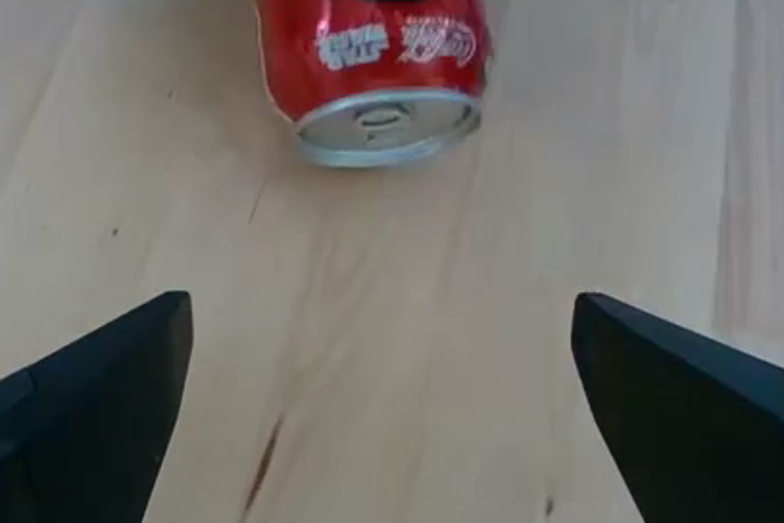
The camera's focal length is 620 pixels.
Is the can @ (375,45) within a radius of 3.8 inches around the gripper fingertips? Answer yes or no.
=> yes
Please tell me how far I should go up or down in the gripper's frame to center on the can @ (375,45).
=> 1.6 inches up
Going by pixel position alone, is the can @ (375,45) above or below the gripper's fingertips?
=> above
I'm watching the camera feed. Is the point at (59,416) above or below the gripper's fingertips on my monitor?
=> below
